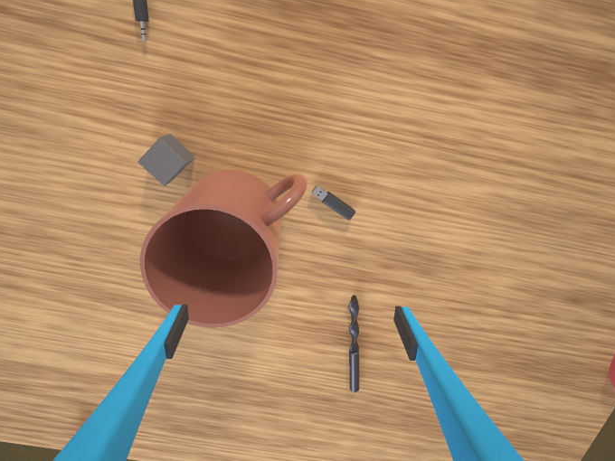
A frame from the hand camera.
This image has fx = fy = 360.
- how far left right up down to get on pixel [254, 173]
A: right by 1.3 inches; up by 0.7 inches
B: left by 1.3 inches; up by 0.7 inches
- B
- Looking at the gripper, is the mug located at [219, 247] off to its left or its right?
A: right
B: left
- B
- Need the left-right offset of the plug located at [140, 4] wrt the fingertips.
A: right by 4.4 inches
B: left by 4.4 inches
- B
- Does the ray from the fingers go within 1 inch of the plug located at [334, 202]?
A: Yes
B: No
- B
